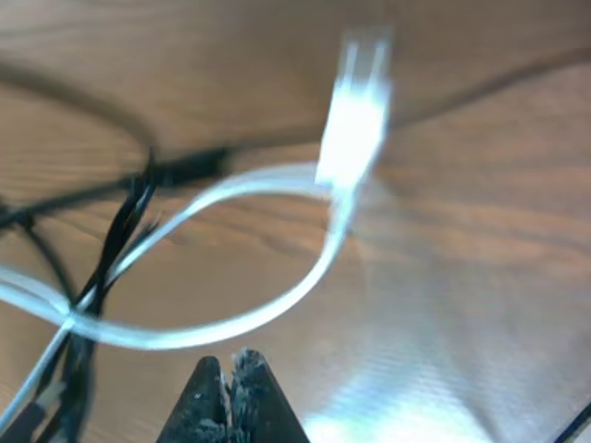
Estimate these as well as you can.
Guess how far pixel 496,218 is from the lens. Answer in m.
About 0.282 m

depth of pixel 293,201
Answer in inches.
About 13.3 in

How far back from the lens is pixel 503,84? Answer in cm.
About 28.6 cm

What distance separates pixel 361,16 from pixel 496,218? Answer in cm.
About 14.9 cm

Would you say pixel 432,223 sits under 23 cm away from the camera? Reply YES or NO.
NO

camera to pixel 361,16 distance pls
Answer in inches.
About 12.8 in

